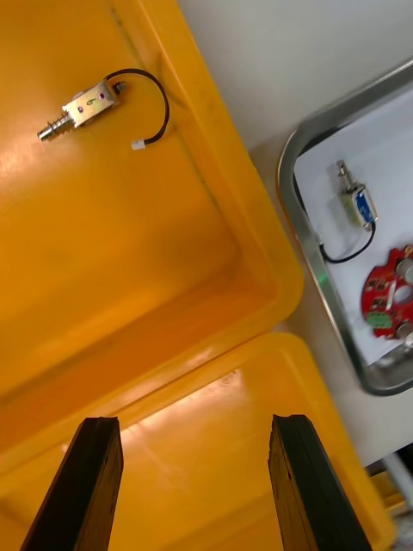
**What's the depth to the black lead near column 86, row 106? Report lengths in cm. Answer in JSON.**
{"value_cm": 19.5}

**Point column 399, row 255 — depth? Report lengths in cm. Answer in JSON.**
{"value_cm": 28.0}

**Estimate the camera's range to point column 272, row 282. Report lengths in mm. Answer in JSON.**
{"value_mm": 207}

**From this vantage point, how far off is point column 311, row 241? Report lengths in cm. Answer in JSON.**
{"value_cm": 23.6}

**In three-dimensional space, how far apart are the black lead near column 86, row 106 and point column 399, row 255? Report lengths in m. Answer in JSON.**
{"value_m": 0.262}

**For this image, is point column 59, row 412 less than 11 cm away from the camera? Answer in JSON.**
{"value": false}

